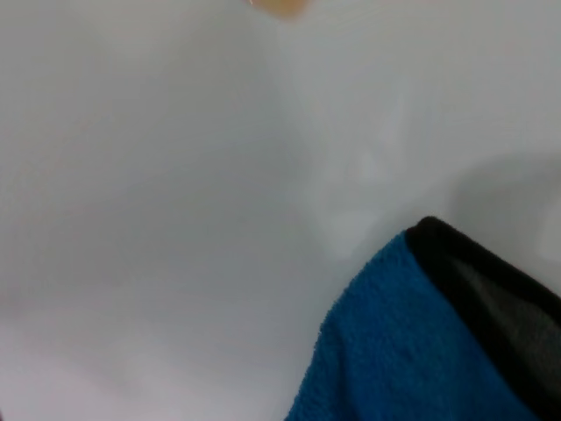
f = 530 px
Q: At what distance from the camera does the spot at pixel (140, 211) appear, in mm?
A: 184
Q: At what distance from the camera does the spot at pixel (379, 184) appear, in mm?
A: 181
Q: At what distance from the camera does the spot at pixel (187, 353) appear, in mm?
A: 186
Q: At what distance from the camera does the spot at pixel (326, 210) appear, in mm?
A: 182
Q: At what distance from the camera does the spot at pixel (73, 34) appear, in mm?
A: 180
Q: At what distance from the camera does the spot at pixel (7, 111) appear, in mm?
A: 183
